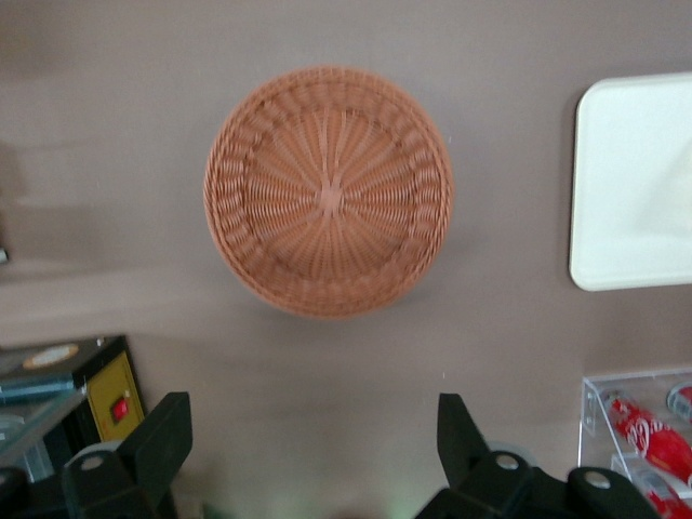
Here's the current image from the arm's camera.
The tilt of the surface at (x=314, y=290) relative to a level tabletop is 55 degrees.
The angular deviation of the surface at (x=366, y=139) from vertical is 89 degrees.
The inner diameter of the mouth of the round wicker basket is 27.7 cm.
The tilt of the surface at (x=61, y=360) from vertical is 1 degree.
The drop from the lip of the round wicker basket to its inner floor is 4.5 cm.
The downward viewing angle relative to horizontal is 77 degrees.
